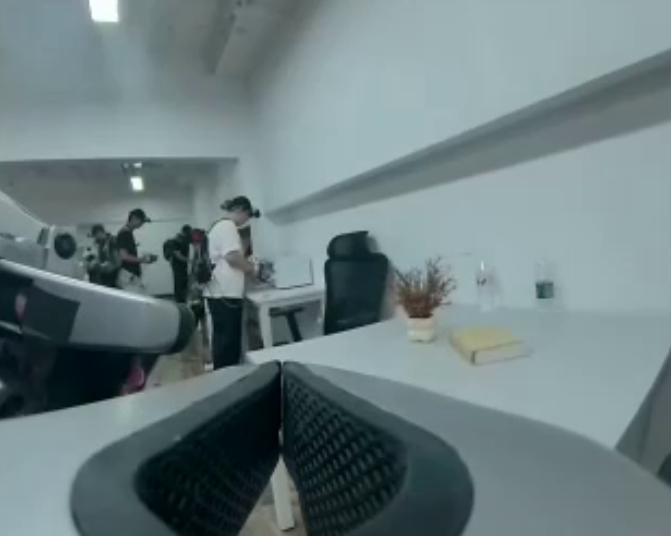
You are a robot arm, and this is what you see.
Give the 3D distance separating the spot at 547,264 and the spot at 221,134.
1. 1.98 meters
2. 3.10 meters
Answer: 2
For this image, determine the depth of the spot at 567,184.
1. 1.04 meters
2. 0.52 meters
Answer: 1
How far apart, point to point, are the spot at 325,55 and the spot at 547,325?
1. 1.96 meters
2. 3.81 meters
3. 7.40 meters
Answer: 1
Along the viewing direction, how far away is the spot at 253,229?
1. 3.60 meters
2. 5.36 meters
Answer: 1
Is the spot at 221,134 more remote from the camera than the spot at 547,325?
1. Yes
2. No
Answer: 1
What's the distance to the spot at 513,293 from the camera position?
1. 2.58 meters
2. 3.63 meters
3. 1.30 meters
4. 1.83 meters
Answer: 3
